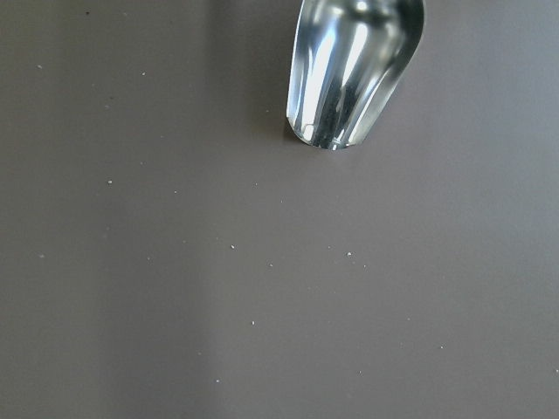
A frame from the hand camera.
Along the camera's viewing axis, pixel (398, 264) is 0.361 metres out.
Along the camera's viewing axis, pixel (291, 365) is 0.359 metres out.
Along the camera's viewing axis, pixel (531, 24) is 0.360 metres out.
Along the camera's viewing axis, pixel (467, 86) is 0.359 metres out.
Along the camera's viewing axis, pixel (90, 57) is 0.340 metres out.
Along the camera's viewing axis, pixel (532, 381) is 0.372 metres out.
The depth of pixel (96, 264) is 0.346 metres.
